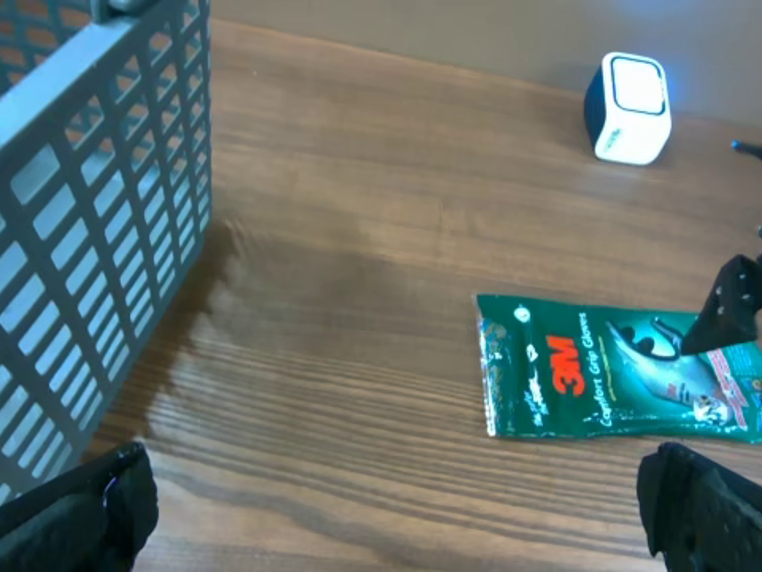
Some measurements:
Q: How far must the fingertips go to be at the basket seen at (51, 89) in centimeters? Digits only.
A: 21.6
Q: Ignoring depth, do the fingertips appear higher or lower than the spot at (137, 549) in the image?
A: higher
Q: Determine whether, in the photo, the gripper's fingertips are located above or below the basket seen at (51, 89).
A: below
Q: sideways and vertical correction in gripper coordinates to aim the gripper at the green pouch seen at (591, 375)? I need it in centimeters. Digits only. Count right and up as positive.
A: (16.7, -20.1)
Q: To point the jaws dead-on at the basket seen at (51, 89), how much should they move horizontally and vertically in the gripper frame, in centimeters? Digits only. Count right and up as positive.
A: (-14.4, 5.3)
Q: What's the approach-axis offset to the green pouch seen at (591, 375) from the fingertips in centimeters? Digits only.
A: 30.8
